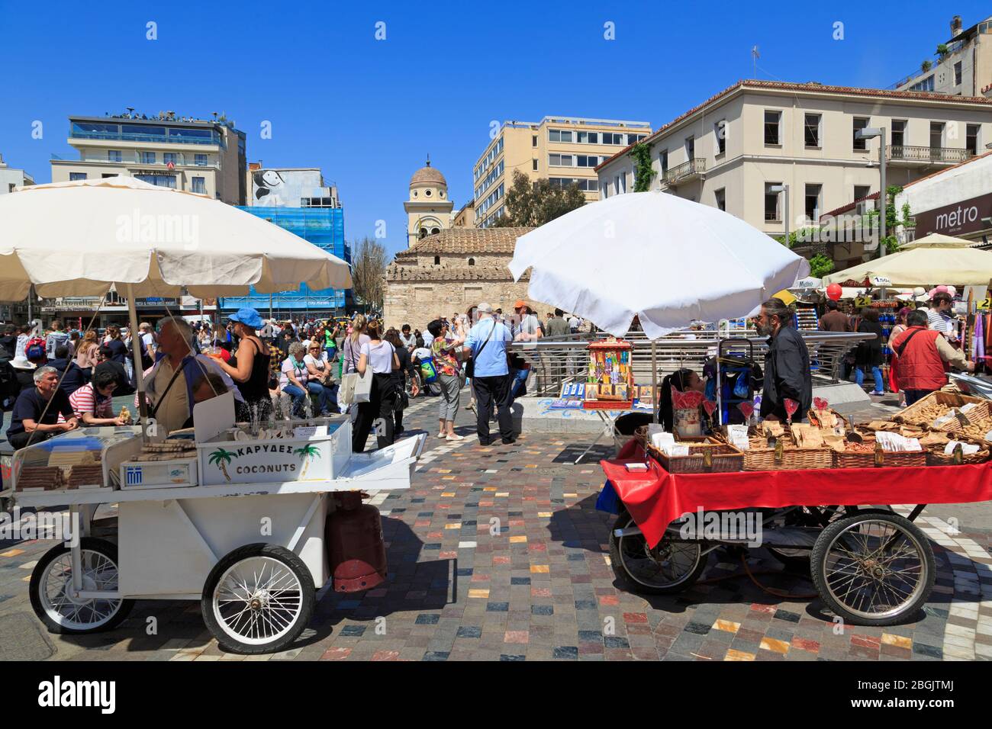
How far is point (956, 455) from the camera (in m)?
4.070
